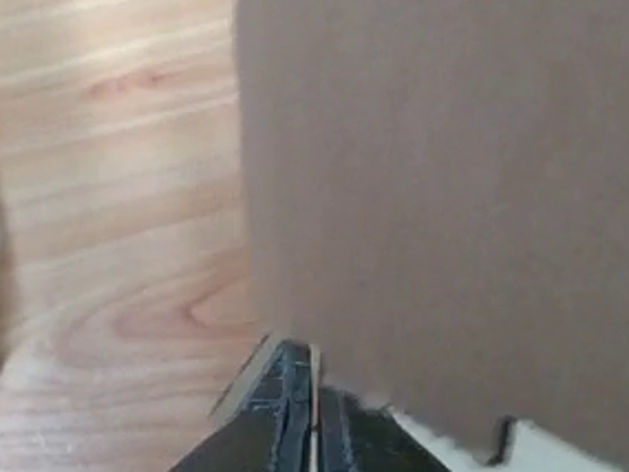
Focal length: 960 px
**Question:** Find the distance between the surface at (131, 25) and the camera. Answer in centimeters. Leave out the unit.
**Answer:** 27.5

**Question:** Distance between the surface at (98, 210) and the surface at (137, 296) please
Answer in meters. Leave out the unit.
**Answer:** 0.027

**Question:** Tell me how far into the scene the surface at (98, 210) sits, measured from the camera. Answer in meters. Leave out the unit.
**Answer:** 0.273

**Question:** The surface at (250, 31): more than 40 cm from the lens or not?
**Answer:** no

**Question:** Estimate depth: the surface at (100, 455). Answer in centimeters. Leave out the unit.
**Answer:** 27.1

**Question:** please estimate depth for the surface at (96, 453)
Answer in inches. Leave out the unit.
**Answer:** 10.7

